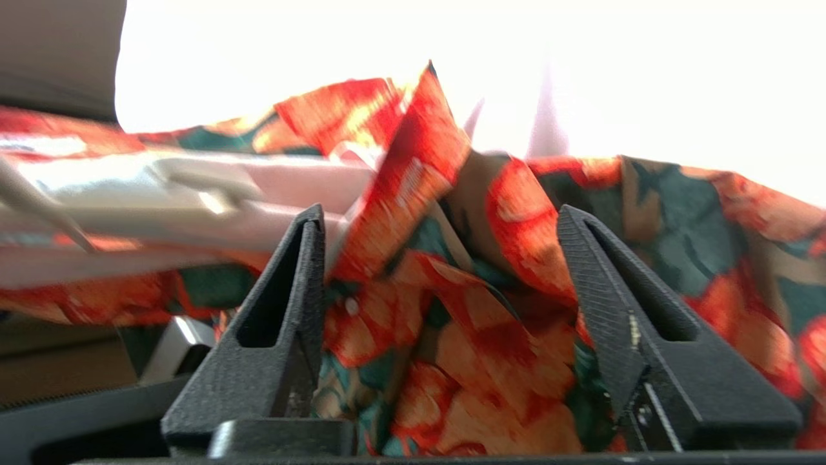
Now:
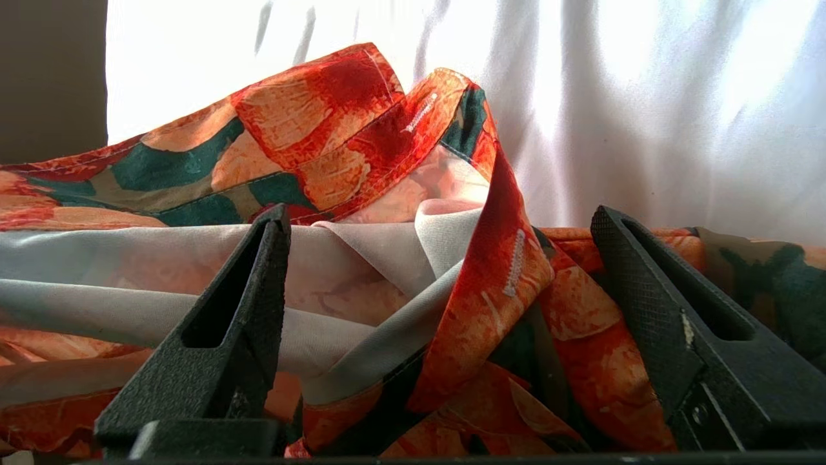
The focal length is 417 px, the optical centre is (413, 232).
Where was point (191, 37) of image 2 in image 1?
out of view
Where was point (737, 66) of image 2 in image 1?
[647, 44]
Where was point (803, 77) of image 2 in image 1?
[681, 55]
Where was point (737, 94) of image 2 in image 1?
[644, 62]
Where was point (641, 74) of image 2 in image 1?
[589, 42]
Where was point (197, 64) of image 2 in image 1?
out of view
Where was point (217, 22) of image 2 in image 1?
out of view
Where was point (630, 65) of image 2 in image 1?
[583, 35]
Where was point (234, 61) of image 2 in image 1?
out of view
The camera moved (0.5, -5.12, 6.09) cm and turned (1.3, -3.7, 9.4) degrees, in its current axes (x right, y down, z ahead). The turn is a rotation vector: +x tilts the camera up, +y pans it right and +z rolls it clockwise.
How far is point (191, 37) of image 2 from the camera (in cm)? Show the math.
In image 1: out of view, so can't triangulate
Depth by eye ≈ 42.8 cm
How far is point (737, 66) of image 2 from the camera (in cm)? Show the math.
In image 1: (647, 44)
Lens distortion: small
Without the rotation = (647, 44) rotated by (-1.3, 3.7, -9.4) degrees = (646, 10)
Parallax in x = 646 - 737 = -91 px
Pixels from centre = 646 - 413 = 233 px
Depth = (focal length × move right - pixels from centre × move ahead) / parallax = (417 × 0.5 - 233 × 6.09) / (-91) = (208.5 - 1418.97) / (-91) = -1210.47 / (-91) = 13.3 cm
